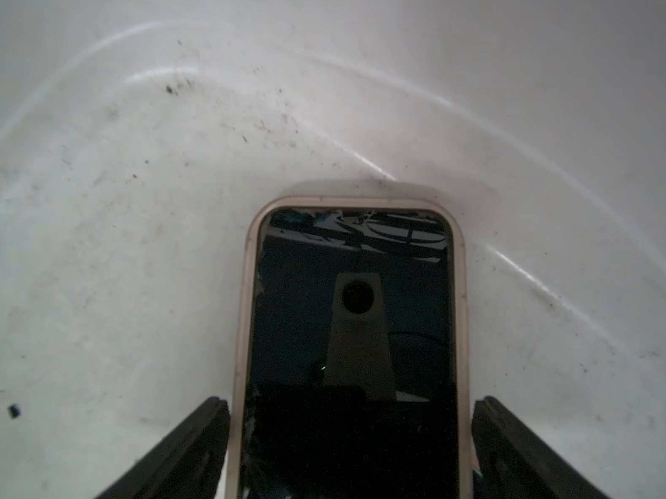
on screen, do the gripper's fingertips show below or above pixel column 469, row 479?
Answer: above
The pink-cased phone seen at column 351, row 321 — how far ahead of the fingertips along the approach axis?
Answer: 1.5 cm
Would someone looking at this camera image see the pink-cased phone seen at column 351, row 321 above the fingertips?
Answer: yes
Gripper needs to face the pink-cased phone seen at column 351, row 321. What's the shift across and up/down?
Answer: 0.5 cm to the left, 2.2 cm up
